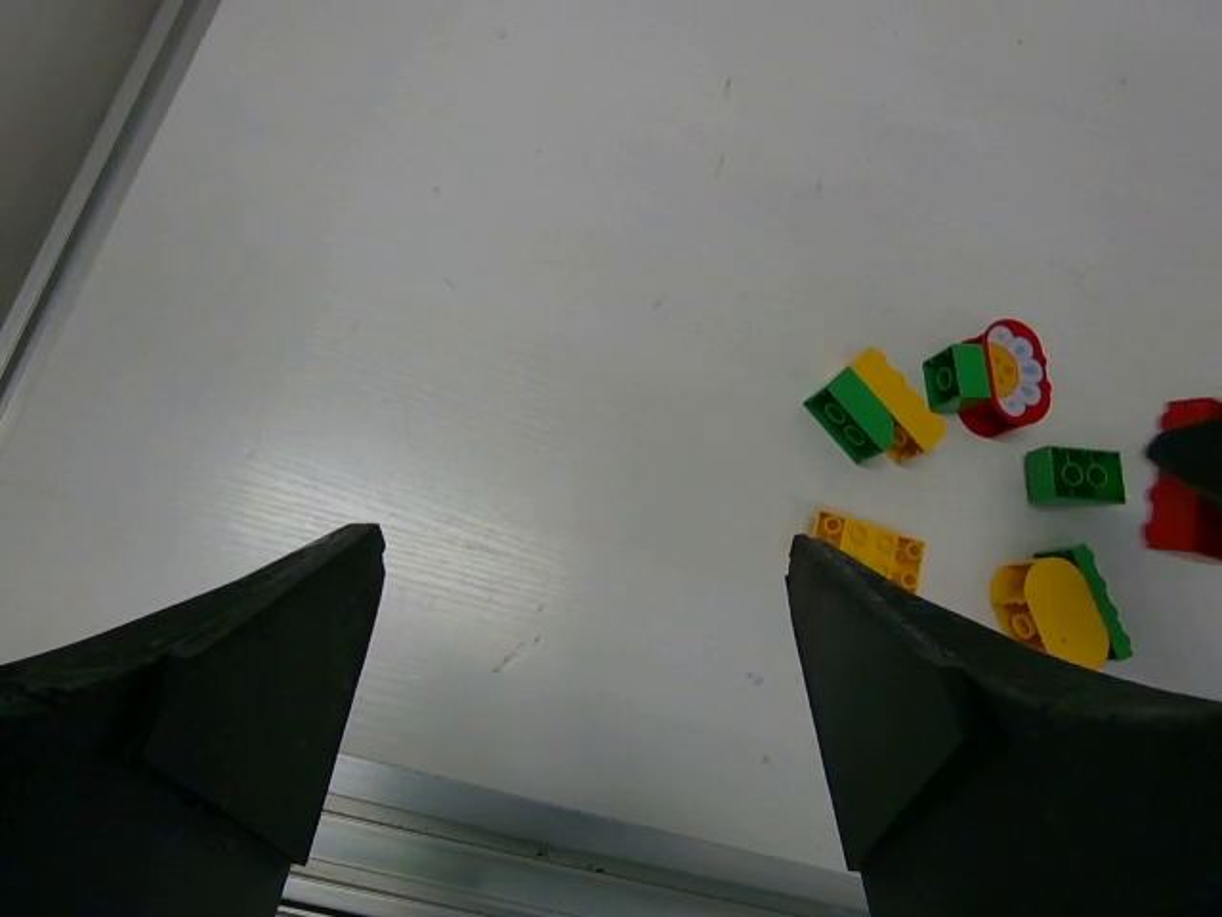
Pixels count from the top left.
Question: Please work out how wide the green lego located at <957, 373> is.
Answer: 3.5 cm

Question: Please work out how wide the green brick located at <1066, 476> is.
Answer: 3.2 cm

Question: Report the longest visible dimension of the green brick located at <1066, 476>.
Answer: 5.4 cm

Question: Find the depth of the green lego located at <957, 373>.
Answer: 41.5 cm

